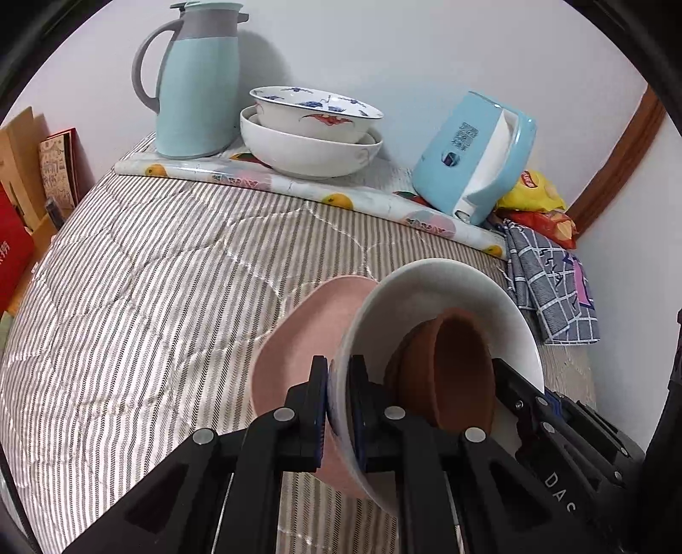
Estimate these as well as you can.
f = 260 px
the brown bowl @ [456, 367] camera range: 13 cm.
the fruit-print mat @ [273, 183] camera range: 28 cm.
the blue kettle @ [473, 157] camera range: 28 cm.
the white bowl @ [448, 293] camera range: 13 cm.
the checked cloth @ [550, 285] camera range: 28 cm.
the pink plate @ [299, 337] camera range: 16 cm.
